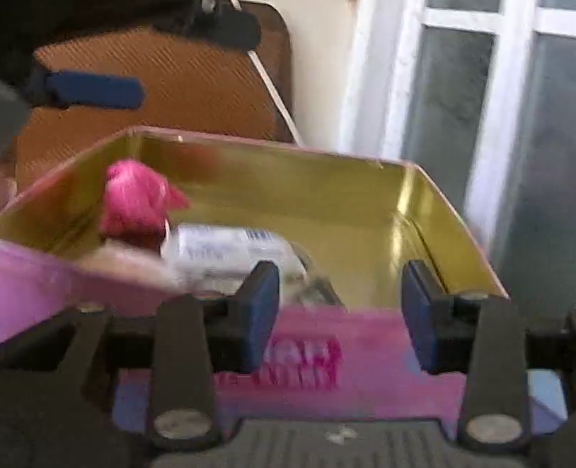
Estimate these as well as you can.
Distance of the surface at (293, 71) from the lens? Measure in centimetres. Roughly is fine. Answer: Roughly 66 cm from the viewpoint.
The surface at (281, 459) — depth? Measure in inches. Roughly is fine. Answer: Roughly 2 in from the viewpoint.
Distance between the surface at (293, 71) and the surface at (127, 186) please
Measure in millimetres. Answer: Around 342 mm.
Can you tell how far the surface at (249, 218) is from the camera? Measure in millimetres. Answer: Its depth is about 510 mm.
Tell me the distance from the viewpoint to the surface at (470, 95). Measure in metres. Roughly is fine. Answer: Its depth is about 0.54 m.
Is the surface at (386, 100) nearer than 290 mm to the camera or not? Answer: no
